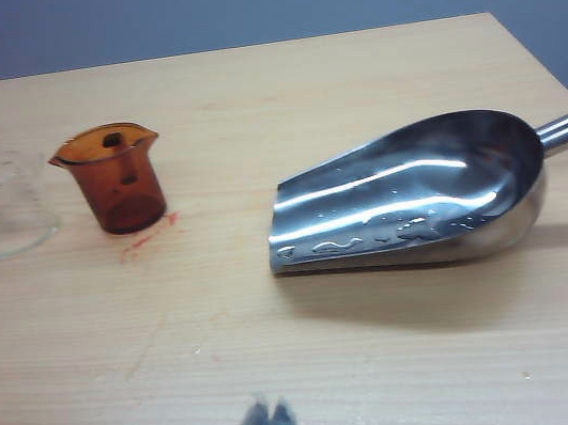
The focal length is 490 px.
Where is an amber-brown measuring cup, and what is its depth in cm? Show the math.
Pixel: (129, 202)
Opposite edges: (89, 130), (158, 218)
Span in pixels = √((158 − 89)² + (218 − 130)²) = 112 px
Real span ≈ 7.9 cm
Depth = focal length × real span / span in pixels = 490 × 7.9 / 112 = 34.6 cm
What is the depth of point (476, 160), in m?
0.288
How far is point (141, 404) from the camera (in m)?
0.238
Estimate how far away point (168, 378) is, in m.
0.248
